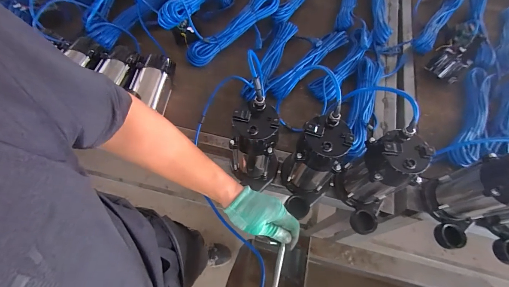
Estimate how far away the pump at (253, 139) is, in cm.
55.3
